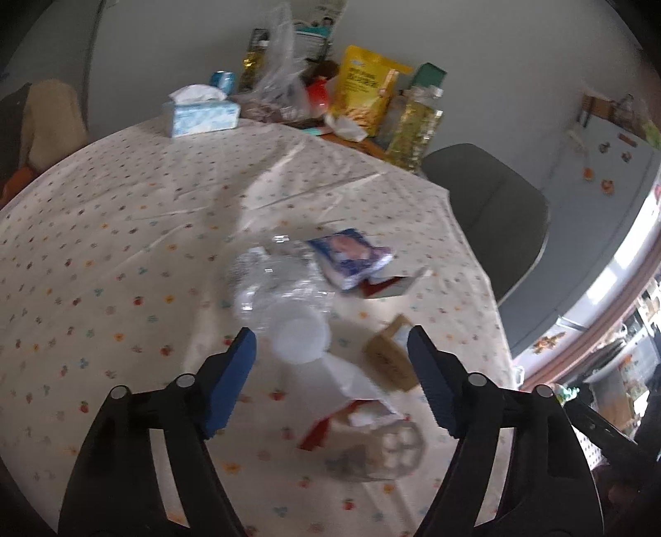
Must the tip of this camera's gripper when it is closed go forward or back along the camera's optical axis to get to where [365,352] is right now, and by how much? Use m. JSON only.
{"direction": "forward", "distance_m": 0.042}

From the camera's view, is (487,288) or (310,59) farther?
(310,59)

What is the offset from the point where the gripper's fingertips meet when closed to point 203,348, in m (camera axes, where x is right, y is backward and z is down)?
(-0.078, -0.006, 0.017)

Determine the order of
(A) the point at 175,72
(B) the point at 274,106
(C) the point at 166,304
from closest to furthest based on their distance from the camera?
(C) the point at 166,304 → (B) the point at 274,106 → (A) the point at 175,72

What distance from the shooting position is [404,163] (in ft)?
1.827

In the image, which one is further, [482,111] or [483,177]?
[482,111]

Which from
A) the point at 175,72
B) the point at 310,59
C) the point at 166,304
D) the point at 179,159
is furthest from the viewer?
the point at 175,72

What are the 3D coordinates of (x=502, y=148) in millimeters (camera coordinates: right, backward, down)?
(737, -822, -494)

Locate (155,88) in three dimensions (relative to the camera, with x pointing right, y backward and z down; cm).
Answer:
(-84.6, -77.9, -84.9)

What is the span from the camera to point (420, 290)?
0.249 metres

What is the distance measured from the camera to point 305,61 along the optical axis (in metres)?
0.483

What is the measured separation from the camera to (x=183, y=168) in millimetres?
278

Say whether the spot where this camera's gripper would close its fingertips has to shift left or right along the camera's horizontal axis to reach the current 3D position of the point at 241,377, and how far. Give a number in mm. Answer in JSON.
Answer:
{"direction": "left", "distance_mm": 34}

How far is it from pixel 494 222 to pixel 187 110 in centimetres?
81.1

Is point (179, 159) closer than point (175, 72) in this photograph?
Yes

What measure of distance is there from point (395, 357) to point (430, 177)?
0.708 m

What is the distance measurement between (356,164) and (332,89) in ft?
1.273

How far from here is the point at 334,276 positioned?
20.1 centimetres

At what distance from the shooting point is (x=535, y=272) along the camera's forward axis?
2.877 feet

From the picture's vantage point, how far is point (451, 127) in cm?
82.2

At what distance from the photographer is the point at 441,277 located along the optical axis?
0.918 feet

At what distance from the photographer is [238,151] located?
0.360 meters

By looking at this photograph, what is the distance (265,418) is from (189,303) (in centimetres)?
9.2

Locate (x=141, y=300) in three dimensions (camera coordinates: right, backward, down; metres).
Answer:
(-0.132, -0.141, 0.025)

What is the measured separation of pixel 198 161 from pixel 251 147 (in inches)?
4.55

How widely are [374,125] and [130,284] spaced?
0.793 metres

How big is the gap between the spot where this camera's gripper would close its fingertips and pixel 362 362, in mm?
56
